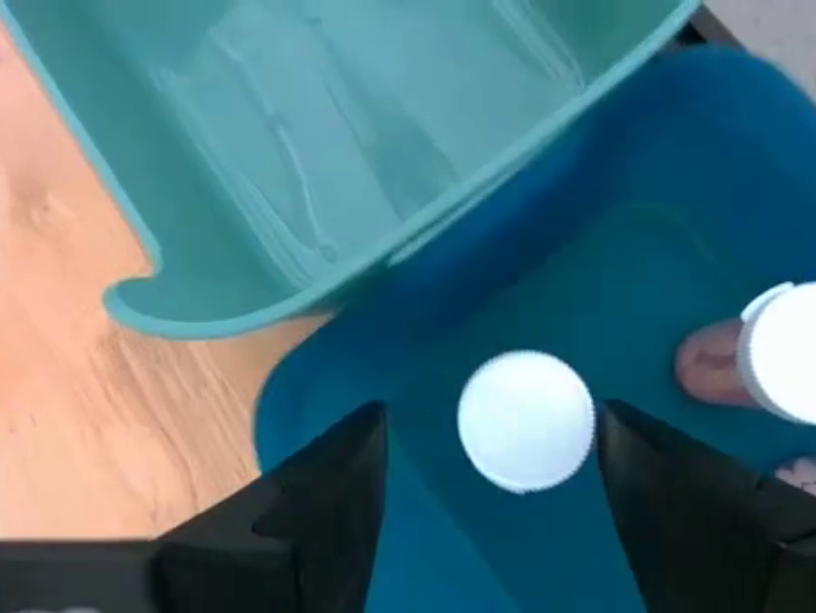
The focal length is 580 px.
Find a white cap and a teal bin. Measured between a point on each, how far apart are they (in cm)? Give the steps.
White cap: at (526, 410), depth ~ 10.1 cm
Teal bin: at (300, 127), depth ~ 18.8 cm
Gap in the image plane ~ 10.0 cm
Depth gap = 18.8 - 10.1 = 8.7 cm
Distance = sqrt(gap in the image plane**2 + depth gap**2) = sqrt(10.0**2 + 8.7**2) = 13.3 cm
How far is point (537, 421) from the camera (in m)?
0.101
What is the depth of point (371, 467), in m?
0.088
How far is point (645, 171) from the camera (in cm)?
15.5
